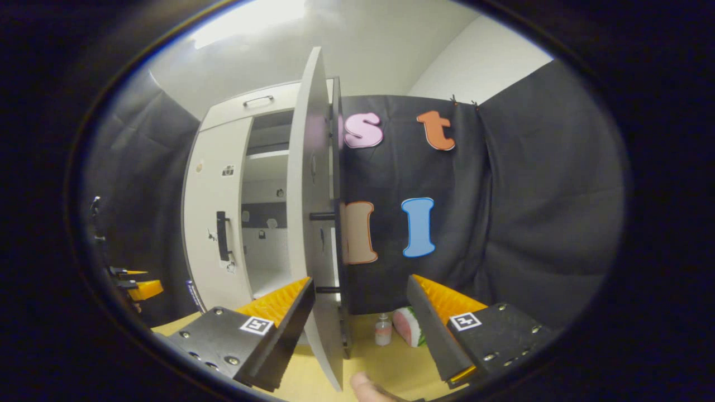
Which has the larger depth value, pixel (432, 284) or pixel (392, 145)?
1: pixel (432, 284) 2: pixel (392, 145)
2

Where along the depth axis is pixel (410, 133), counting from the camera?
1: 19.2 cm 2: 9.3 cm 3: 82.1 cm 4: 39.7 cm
3

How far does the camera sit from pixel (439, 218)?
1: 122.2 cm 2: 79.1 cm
2

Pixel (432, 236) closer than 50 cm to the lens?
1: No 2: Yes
1

